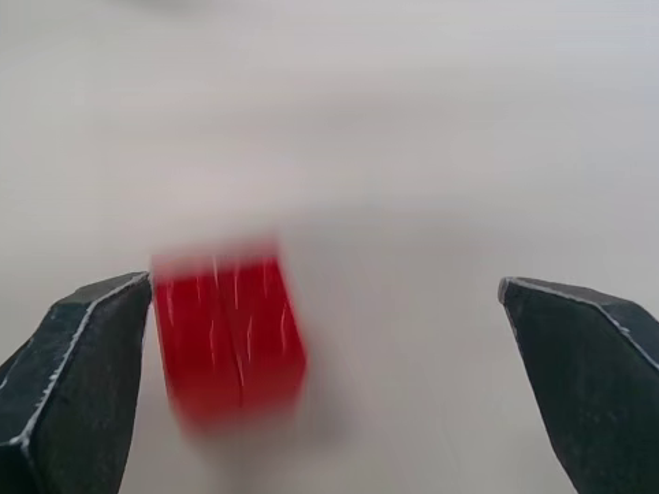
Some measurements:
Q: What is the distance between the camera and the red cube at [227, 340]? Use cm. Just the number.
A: 12.1
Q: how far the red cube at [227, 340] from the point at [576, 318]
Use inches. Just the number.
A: 2.8
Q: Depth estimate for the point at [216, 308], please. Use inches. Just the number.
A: 4.9
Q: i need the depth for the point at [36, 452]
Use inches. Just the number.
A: 2.2
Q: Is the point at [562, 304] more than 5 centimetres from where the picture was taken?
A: Yes.
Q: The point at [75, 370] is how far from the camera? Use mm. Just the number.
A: 64
